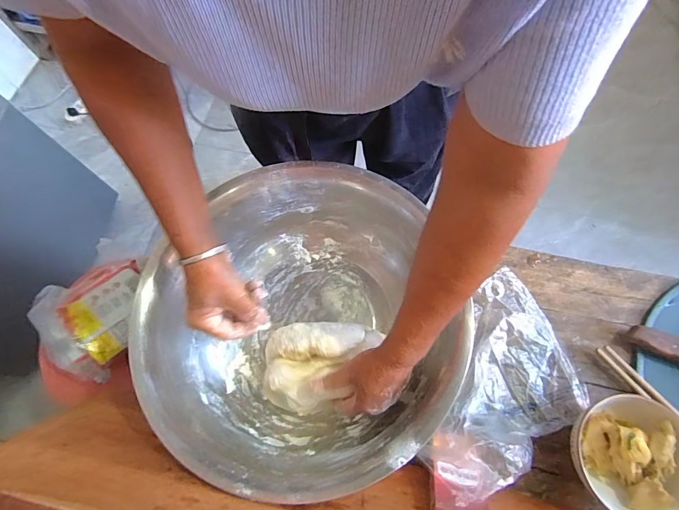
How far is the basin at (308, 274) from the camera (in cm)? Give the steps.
Endpoints: (128, 333), (473, 333)
Physical size ≈ 46.2 cm
Size in the image = 473 - 128 = 345 px
Focal length ≈ 370 px
Distance from the camera = focal length * physical size / size in the image = 370 * 46.2 / 345 = 49.5 cm
